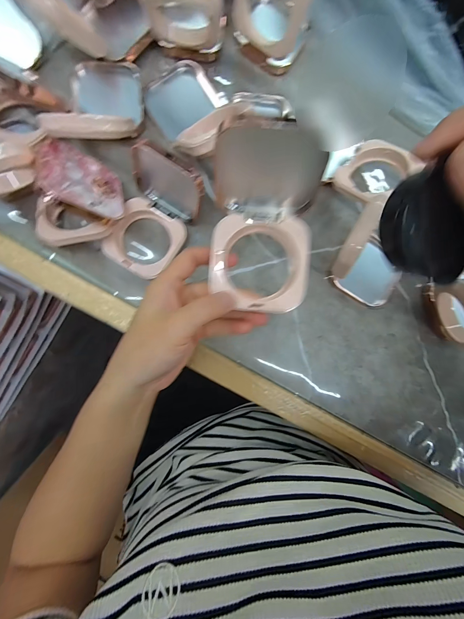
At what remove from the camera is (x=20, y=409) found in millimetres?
497

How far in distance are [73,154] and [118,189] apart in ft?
0.158

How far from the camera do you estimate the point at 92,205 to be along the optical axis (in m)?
0.253

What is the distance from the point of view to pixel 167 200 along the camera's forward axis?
32.0 centimetres

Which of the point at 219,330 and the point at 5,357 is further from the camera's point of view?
the point at 5,357

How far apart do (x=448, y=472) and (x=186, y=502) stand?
34.0 cm

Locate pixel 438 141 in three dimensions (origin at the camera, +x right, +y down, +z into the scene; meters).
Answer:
(0.104, -0.084, 0.134)

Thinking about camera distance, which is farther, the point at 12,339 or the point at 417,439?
the point at 12,339

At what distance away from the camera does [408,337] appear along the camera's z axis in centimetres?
34.1

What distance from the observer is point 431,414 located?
1.108ft

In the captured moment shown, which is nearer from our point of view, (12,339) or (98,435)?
(98,435)

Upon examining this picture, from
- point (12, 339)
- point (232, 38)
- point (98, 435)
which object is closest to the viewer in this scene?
point (98, 435)

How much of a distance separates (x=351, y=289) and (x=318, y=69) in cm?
31.5

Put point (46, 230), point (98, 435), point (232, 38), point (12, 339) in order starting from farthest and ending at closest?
point (12, 339) > point (232, 38) > point (46, 230) > point (98, 435)

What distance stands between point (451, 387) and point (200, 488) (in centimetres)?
33.2

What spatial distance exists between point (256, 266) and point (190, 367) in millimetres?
144

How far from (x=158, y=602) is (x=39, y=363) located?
0.448m

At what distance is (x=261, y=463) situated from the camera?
0.290 metres

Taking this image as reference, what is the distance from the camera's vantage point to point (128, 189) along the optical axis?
321 mm

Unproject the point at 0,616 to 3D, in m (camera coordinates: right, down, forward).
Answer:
(-0.188, 0.250, 0.217)

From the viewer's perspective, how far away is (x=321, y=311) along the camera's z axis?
33.3 cm

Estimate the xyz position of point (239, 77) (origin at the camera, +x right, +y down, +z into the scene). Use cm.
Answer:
(0.9, -29.9, 34.3)

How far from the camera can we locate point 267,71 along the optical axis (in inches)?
13.36
